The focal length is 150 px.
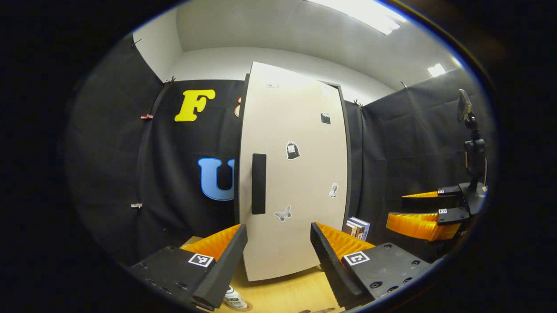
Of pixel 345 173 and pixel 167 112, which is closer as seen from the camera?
pixel 345 173

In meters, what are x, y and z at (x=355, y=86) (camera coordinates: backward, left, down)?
(-1.577, -1.088, -1.119)

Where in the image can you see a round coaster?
[248,306]

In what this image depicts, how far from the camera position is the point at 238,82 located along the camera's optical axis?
1.017m

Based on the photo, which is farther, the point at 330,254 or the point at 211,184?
the point at 211,184

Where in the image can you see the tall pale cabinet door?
[295, 173]

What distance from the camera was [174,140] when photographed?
2.623 ft

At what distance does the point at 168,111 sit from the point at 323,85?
107.8 centimetres

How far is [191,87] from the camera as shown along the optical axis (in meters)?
0.894

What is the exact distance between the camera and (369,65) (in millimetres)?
1536

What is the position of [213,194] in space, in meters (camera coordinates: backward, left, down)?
(-0.813, 0.413, 0.276)

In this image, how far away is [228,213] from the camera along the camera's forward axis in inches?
32.18

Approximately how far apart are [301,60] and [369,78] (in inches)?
52.80

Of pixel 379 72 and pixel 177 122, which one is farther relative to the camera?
pixel 379 72

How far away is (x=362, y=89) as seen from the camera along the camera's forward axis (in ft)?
5.272

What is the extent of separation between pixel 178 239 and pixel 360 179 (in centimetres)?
164.7

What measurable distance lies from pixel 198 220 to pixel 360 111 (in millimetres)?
1805

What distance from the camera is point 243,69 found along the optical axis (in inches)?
43.59

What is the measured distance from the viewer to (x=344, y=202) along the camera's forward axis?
16.98 inches
